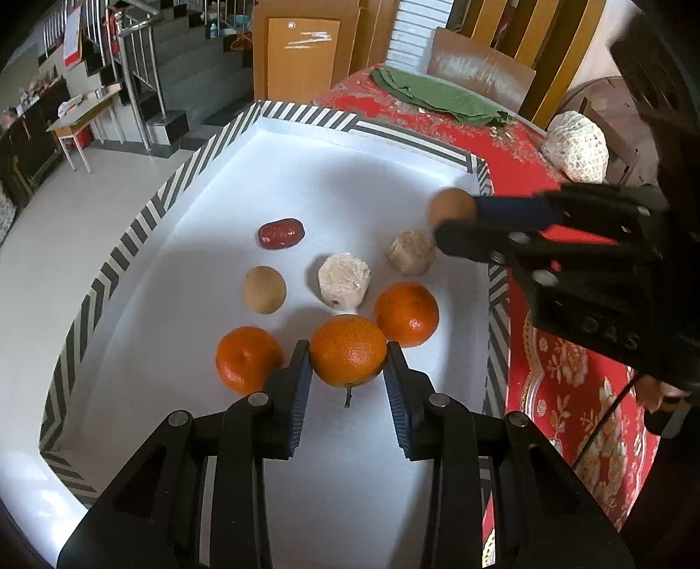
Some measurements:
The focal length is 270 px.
Input: Which has the larger distance to the camera, the orange @ [348, 352] or the dark red date-like fruit @ [280, 233]?
Output: dark red date-like fruit
Input: The pale lumpy chunk @ [344, 280] — how wide is it in reality? [meters] Number only.
Output: 0.029
Input: Now find how far the white tray @ [306, 145] is from the folded green cloth @ [438, 94]. [meters] Number only.
Output: 0.280
Input: How much distance separates the camera from the white tray @ [306, 145]? [meters] Number only.
Output: 0.227
Input: How long is the dark red date-like fruit @ [280, 233] at its longest point? [meters] Number only.
Output: 0.030
Input: Given the folded green cloth @ [438, 94] and the pale lumpy chunk @ [344, 280], return the one closer to the camera.
Output: pale lumpy chunk
